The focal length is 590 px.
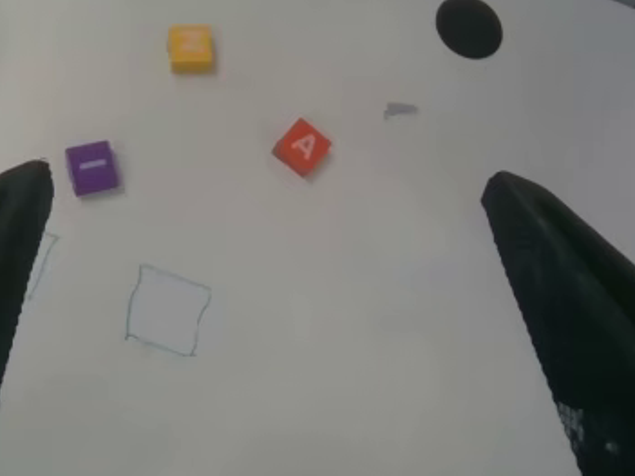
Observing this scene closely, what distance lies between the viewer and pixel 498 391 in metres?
0.44

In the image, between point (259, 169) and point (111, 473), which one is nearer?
point (111, 473)

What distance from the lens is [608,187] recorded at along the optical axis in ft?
1.67

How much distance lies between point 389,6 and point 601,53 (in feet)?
0.63

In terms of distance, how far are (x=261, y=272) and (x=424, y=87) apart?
0.20m

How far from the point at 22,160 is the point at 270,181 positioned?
173 millimetres

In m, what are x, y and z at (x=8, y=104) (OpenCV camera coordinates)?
(-0.214, -0.093, 0.375)

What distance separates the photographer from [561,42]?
0.53m

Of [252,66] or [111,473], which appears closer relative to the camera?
[111,473]

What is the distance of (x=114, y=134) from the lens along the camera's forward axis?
39.4cm

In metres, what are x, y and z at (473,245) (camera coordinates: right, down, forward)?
(0.113, 0.005, 0.461)

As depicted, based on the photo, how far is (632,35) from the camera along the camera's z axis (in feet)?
1.81

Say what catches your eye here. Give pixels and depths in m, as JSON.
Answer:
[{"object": "block", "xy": [303, 147], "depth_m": 0.419}]

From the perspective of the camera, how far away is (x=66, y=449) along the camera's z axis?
0.34m

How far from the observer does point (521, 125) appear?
0.50m

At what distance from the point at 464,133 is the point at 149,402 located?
1.018ft

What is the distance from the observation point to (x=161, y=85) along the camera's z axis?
41.2 cm

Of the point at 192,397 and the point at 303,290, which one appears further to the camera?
the point at 303,290
